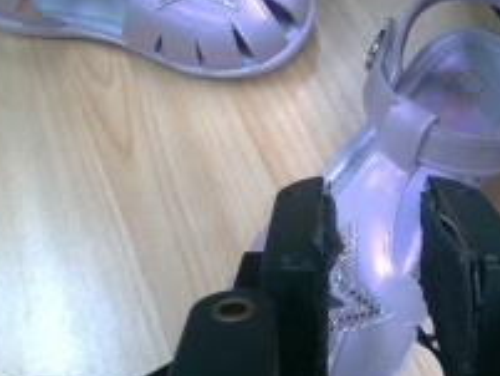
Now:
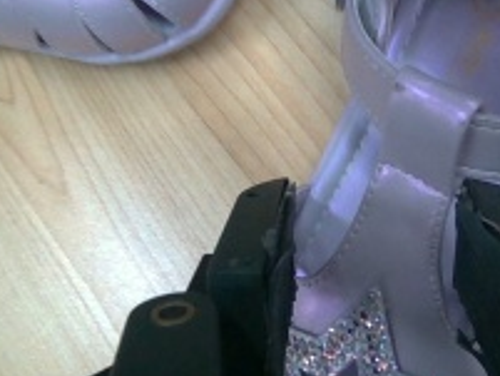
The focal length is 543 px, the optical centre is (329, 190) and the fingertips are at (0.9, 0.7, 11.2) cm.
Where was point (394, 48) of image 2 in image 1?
[397, 92]
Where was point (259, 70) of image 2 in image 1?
[296, 105]
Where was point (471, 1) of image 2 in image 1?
[446, 91]
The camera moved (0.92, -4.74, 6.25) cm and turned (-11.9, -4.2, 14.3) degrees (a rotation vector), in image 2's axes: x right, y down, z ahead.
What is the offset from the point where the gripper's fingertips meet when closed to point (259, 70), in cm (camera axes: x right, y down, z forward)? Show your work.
Same point in image 1: (296, 105)
Lens distortion: small
With the camera's turn undone = (296, 105) rotated by (11.9, 4.2, -14.3) degrees = (299, -8)
Parallax in y = -8 − 70 = -78 px
Pixels from centre = -8 − 190 = -198 px
Depth = (focal length × move down − pixels from centre × move ahead) / parallax = (543 × (-4.74) − (-198) × 6.25) / (-78) = (-2573.82 − (-1237.5)) / (-78) = -1336.32 / (-78) = 17.1 cm
Right of the camera = (x − centre x) × depth / focal length = (259 − 329) × 17.1 / 543 = -2.2 cm
Down from the camera = (y − centre y) × depth / focal length = (70 − 190) × 17.1 / 543 = -3.8 cm
Offset = (right, down, depth) − fingertips = (-2.2, -3.8, 17.1) − (0.9, 0.7, 11.2) = (-3.1, -4.5, 5.9) cm
Between the fingers? no
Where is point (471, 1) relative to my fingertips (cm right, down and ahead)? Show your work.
Same point in image 1: (446, 91)
Lens distortion: small
With the camera's turn undone = (446, 91) rotated by (11.9, 4.2, -14.3) degrees = (452, -68)
Parallax in y = -68 − 1 = -69 px
Pixels from centre = -68 − 190 = -258 px
Depth = (focal length × move down − pixels from centre × move ahead) / parallax = (543 × (-4.74) − (-258) × 6.25) / (-69) = (-2573.82 − (-1612.5)) / (-69) = -961.32 / (-69) = 13.9 cm
Right of the camera = (x − centre x) × depth / focal length = (471 − 329) × 13.9 / 543 = 3.6 cm
Down from the camera = (y − centre y) × depth / focal length = (1 − 190) × 13.9 / 543 = -4.8 cm
Offset = (right, down, depth) − fingertips = (3.6, -4.8, 13.9) − (0.9, 0.7, 11.2) = (2.7, -5.5, 2.7) cm
Between the fingers? no
